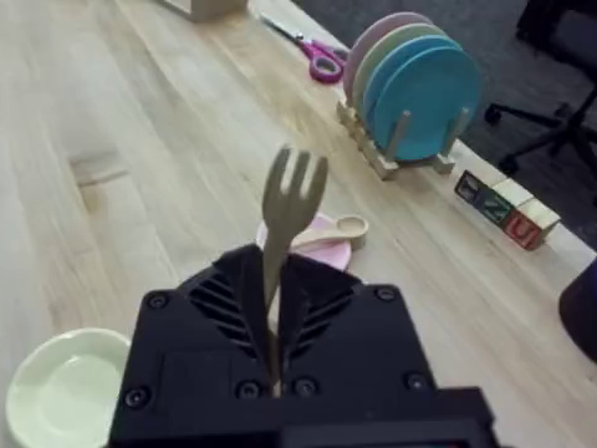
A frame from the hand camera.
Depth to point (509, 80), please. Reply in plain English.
Relative to the camera, point (509, 80) sits at a depth of 103 inches.
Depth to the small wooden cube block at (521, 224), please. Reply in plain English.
Relative to the camera, the small wooden cube block at (521, 224) sits at a depth of 17 inches.
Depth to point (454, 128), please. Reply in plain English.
Relative to the camera, point (454, 128) sits at a depth of 18 inches.
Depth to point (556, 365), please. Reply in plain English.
Relative to the camera, point (556, 365) sits at a depth of 14 inches.
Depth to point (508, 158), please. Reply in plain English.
Relative to the camera, point (508, 158) sits at a depth of 77 inches.
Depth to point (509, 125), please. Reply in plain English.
Relative to the camera, point (509, 125) sits at a depth of 89 inches.
